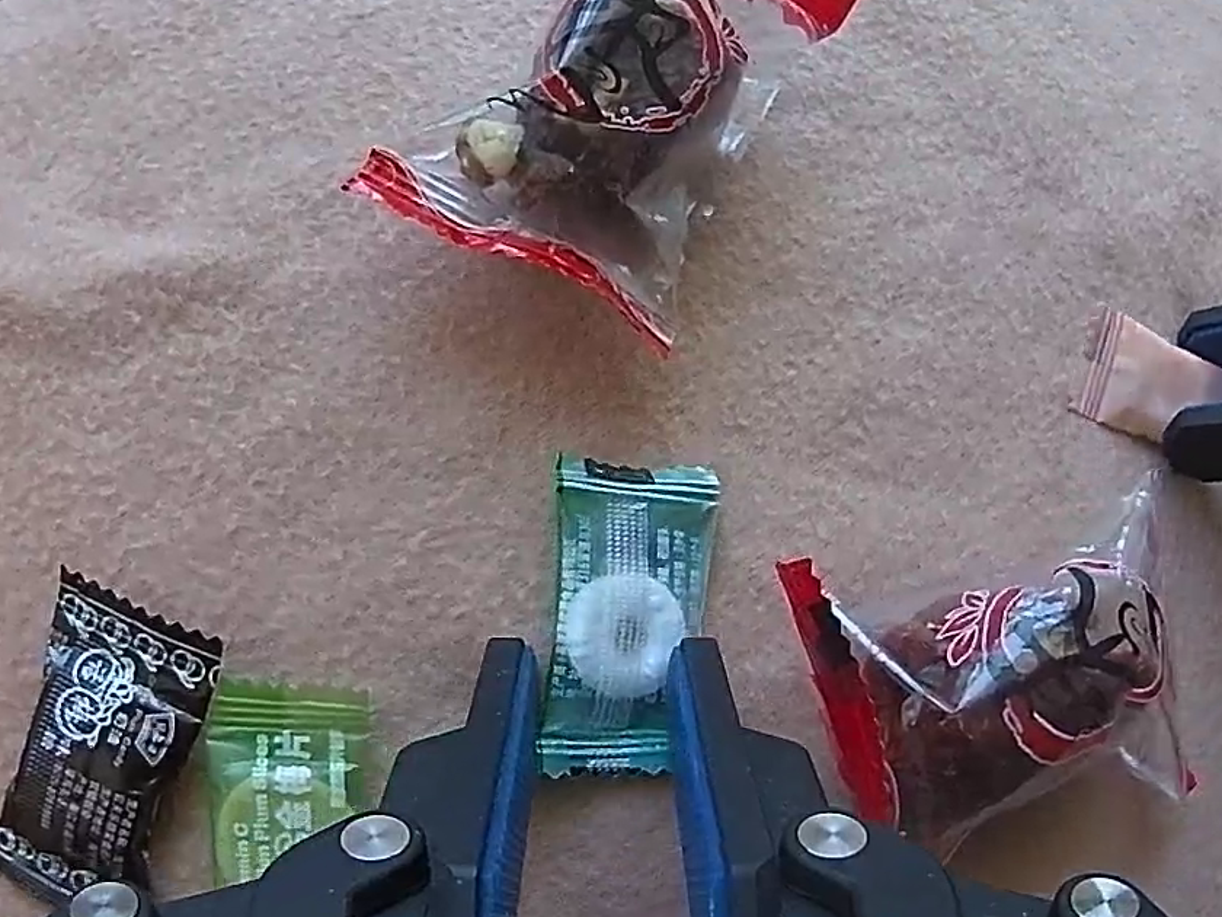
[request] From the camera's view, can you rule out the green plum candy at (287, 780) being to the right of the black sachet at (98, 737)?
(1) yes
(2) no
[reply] (2) no
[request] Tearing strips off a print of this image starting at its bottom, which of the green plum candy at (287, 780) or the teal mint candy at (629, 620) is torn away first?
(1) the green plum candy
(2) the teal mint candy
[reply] (1) the green plum candy
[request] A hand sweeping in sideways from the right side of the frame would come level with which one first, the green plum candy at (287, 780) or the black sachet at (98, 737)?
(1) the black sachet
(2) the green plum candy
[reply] (2) the green plum candy
